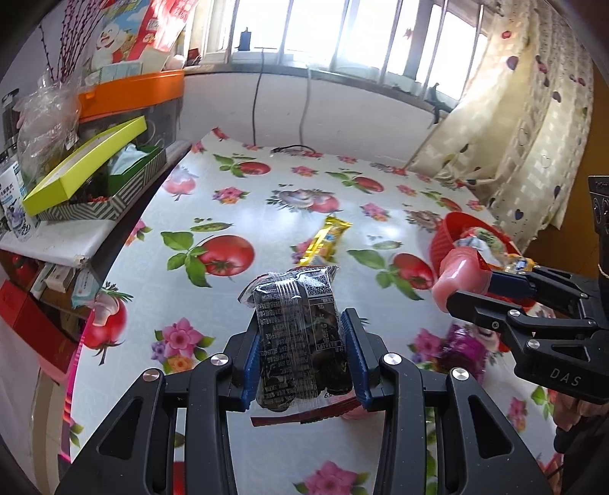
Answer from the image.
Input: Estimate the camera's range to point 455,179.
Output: approximately 618 mm
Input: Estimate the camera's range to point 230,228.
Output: approximately 296 mm
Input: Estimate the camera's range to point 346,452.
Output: approximately 133 mm
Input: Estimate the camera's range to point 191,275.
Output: approximately 232 mm
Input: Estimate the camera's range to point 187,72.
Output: approximately 438 mm
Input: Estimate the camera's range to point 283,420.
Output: approximately 93 mm
